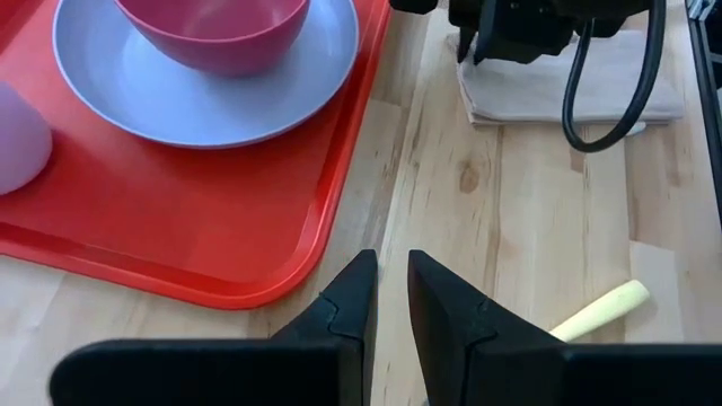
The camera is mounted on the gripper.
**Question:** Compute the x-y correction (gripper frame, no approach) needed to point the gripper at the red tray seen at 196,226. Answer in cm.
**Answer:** left: 14, then down: 6

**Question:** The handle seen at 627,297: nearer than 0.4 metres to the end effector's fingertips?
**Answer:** Yes

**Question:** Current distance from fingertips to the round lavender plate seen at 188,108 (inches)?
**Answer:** 11

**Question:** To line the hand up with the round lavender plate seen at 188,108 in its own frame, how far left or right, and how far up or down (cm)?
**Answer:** left: 16, then up: 3

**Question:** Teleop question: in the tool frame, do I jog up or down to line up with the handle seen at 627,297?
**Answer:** down

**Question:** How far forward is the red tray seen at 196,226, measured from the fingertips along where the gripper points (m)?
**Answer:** 0.17

